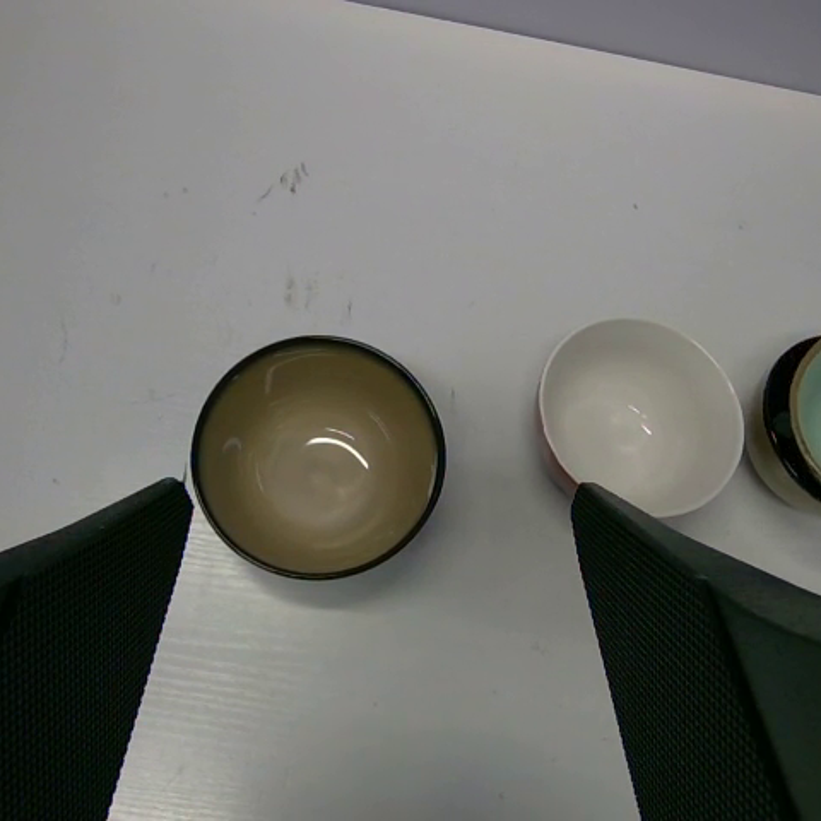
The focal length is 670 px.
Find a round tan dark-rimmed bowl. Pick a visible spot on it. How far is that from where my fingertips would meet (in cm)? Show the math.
Where the fingertips would meet: pixel (377, 494), depth: about 14.9 cm
Round tan dark-rimmed bowl: pixel (317, 452), depth: about 37.7 cm
Forward = object depth - fingertip depth = 37.7 - 14.9 = 22.8 cm
Right of the fingertips: about -4.3 cm
Down from the fingertips: about 0.3 cm
Total distance = sqrt(forward^2 + right^2 + down^2) = sqrt(22.8^2 + (-4.3)^2 + 0.3^2) = 23.2 cm
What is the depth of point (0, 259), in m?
0.412
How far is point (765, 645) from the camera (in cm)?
6.9
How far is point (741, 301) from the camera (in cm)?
46.8
